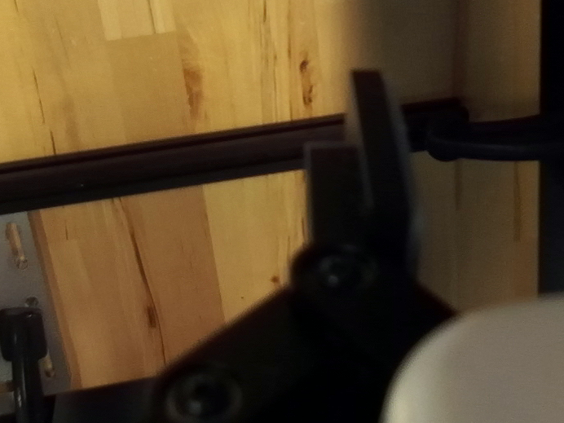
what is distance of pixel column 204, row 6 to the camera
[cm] 41.7 cm
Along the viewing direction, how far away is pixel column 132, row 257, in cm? 48.0 cm
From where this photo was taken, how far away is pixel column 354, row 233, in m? 0.111 m
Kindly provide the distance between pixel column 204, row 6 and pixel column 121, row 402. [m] 0.249 m
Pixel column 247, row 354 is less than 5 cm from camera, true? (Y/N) N
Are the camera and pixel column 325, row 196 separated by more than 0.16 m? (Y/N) N
